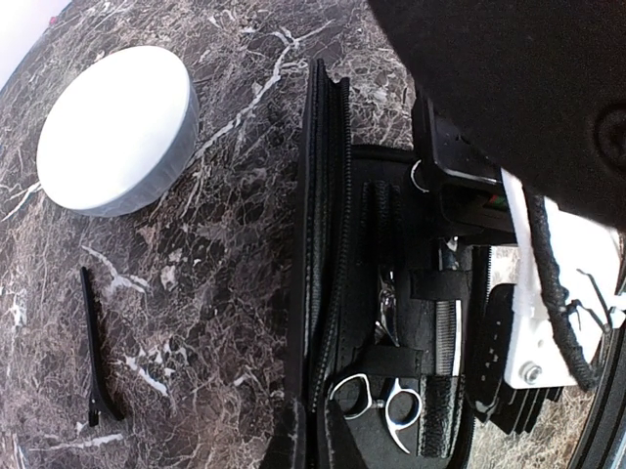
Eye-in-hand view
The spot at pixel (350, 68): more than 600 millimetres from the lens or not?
No.
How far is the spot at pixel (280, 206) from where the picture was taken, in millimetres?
Approx. 219 millimetres.
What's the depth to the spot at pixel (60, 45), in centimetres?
Approx. 28.9 centimetres.
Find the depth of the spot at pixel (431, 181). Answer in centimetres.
Approx. 10.7 centimetres.
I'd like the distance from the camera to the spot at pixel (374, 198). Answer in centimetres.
Approx. 20.4 centimetres.
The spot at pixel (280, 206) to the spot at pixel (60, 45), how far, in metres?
Approx. 0.363 metres.
